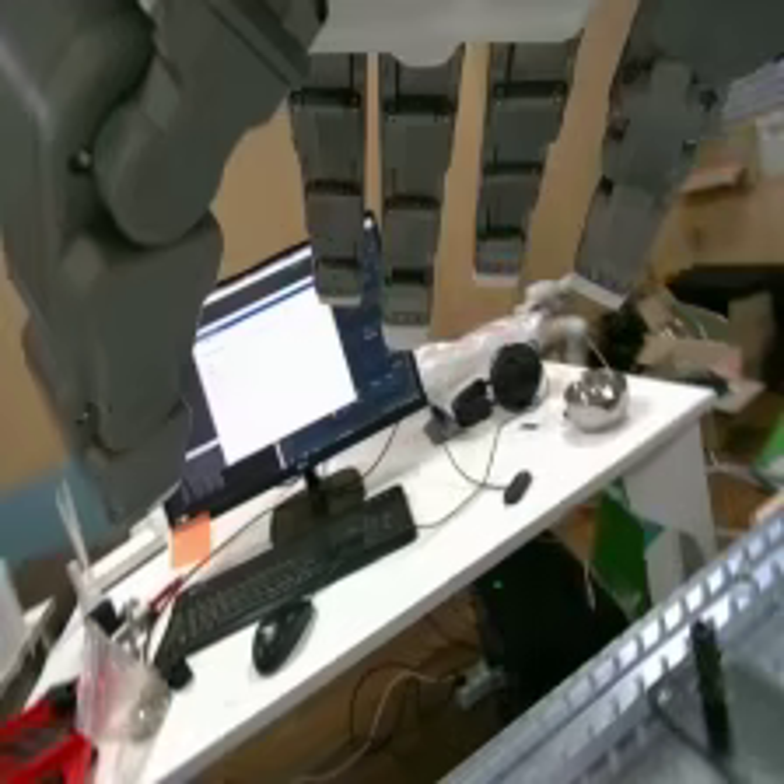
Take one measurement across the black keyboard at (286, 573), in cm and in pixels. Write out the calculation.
Physical span ≈ 43.7 cm
Edges: (166, 634), (407, 513)
Apparent span = √((407 - 166)² + (634 - 513)²) = 270 px
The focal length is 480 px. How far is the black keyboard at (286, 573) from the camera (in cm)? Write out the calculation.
Depth = focal length × physical span / apparent span = 480 × 43.7 / 270 = 77.7 cm
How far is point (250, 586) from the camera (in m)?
0.836
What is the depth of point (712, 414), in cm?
199.2
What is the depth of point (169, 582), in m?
1.002
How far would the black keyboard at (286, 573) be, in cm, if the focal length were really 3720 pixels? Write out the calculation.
Depth = focal length × physical span / apparent span = 3720 × 43.7 / 270 = 602.1 cm
